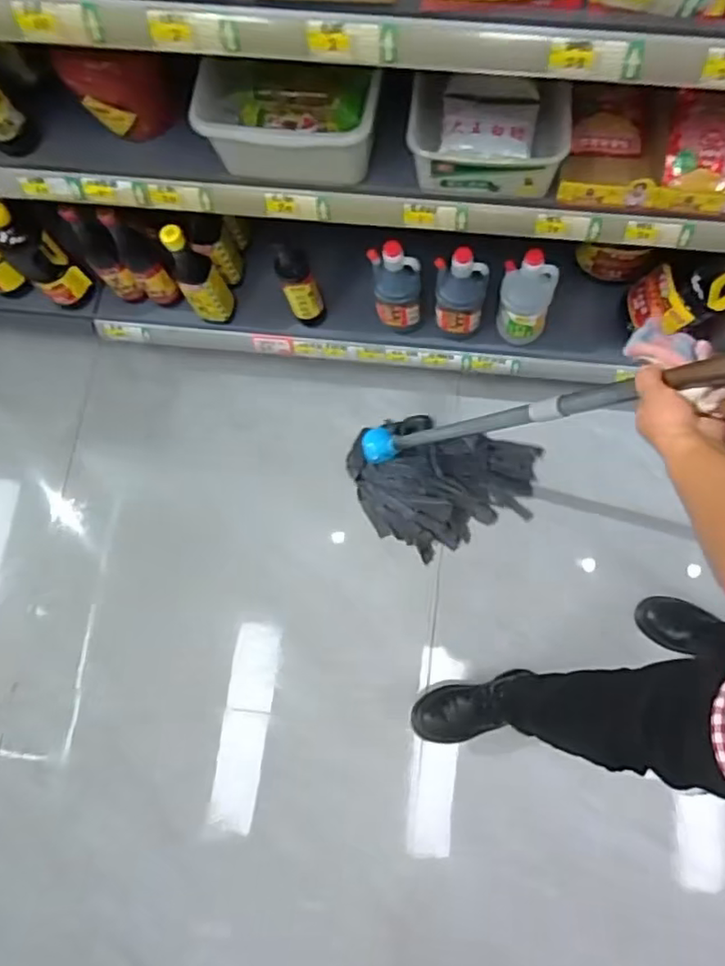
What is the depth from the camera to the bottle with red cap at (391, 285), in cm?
111.7
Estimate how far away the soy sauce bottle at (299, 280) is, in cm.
113.7
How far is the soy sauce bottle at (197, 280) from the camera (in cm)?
112.9
